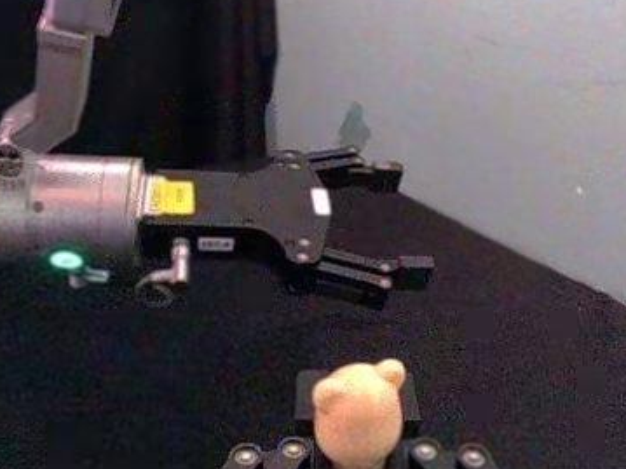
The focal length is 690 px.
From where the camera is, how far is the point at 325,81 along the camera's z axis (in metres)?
0.874

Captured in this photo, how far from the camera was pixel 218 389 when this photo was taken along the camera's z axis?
44.7 cm

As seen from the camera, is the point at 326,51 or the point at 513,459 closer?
the point at 513,459

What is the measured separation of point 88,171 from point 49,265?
0.167ft

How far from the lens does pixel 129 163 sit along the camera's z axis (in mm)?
352

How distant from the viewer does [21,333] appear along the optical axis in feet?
1.646

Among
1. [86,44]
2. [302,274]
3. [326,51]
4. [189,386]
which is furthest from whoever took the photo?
[326,51]

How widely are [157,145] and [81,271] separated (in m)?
0.686

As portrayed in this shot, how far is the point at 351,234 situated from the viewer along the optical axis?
2.218ft

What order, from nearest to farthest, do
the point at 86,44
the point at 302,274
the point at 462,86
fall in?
the point at 86,44, the point at 302,274, the point at 462,86

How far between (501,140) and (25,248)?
0.437 m

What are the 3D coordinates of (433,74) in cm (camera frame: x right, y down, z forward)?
(12.2, -16.4, 68.6)

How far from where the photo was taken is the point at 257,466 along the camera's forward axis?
131 millimetres

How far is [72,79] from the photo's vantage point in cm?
28.5

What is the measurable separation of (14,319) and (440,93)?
43.9 centimetres

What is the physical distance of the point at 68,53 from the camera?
0.898ft

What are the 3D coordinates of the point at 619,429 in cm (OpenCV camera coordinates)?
(17.9, 11.4, 40.9)

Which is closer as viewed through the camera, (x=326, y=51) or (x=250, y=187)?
(x=250, y=187)

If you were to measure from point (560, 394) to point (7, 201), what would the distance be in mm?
341

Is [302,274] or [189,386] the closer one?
[302,274]

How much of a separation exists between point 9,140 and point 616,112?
42.5cm

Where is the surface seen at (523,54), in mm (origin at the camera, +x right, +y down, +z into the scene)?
(182, -155, 579)

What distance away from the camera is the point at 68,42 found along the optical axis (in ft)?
0.879
